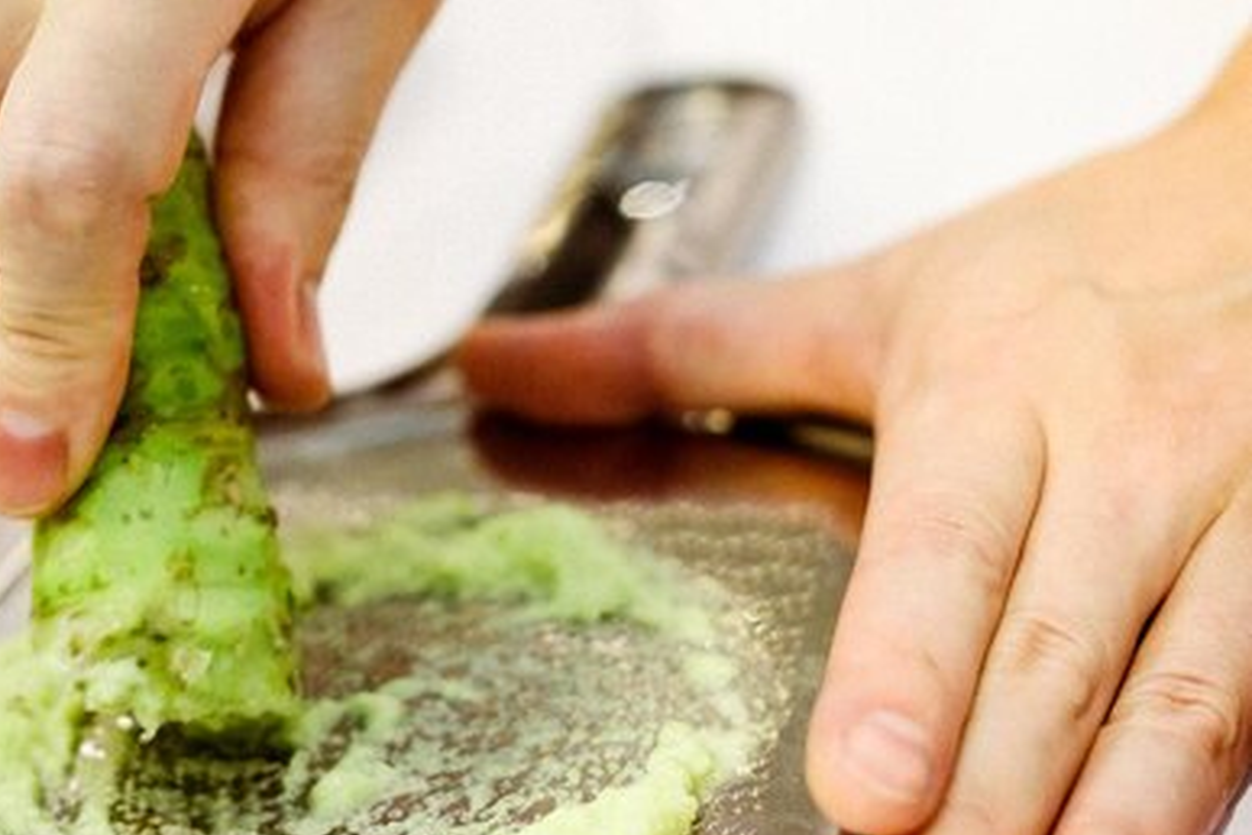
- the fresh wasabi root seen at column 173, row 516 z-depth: 421 millimetres
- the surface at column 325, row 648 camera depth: 443 millimetres
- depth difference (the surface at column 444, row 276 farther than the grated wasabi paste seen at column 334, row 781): 134 millimetres
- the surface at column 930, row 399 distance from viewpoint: 438 millimetres
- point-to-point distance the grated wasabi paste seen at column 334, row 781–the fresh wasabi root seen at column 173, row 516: 36 millimetres
